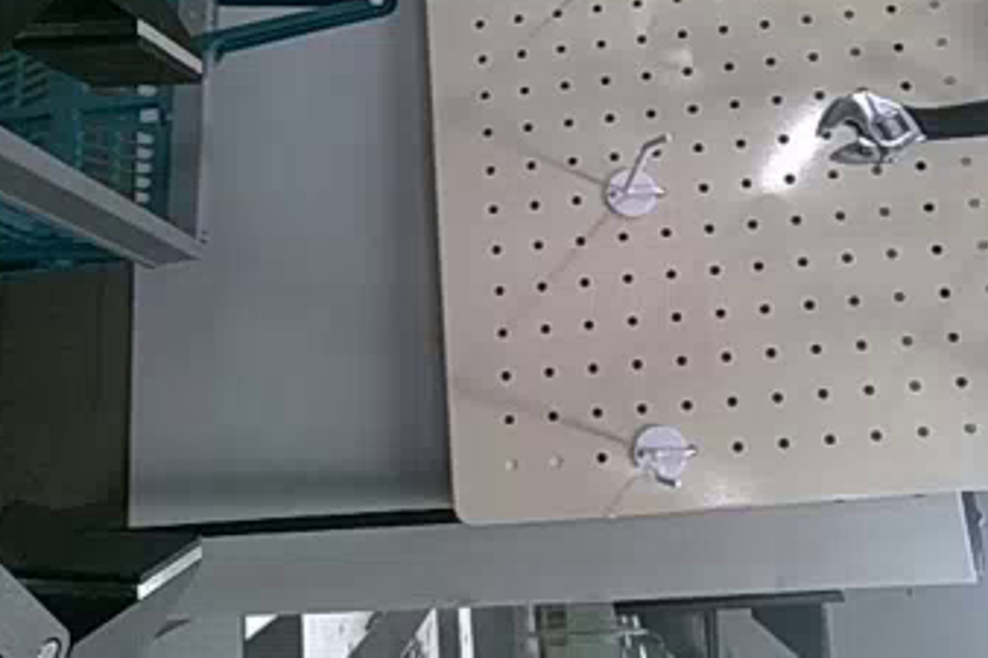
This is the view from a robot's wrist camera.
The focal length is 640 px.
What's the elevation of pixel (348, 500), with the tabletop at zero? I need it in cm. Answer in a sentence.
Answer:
It's 0.0cm up.
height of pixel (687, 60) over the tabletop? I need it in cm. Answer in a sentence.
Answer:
It's 2.9cm up.
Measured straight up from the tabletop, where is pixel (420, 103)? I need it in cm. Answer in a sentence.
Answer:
Its height is 0.0cm.
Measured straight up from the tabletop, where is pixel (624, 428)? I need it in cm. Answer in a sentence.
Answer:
Its height is 3.3cm.
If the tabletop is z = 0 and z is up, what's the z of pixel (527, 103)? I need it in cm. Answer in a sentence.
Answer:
It's 3.3cm up.
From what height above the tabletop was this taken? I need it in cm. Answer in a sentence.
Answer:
It's 45.6cm up.
